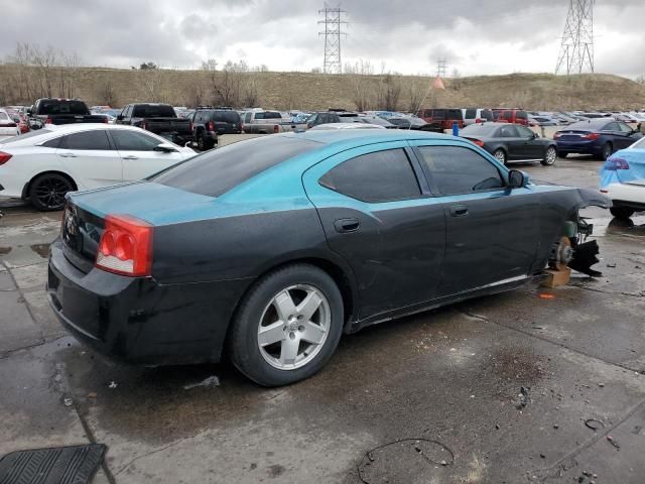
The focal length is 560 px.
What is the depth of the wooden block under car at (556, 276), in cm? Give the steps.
Endpoints: (543, 281), (570, 272)
Physical size: about 28.1 cm
Size in pixels = sqrt((570 - 543)^2 + (281 - 272)^2) = 28 px
Depth = focal length * physical size / size in pixels = 560 * 28.1 / 28 = 562.0 cm
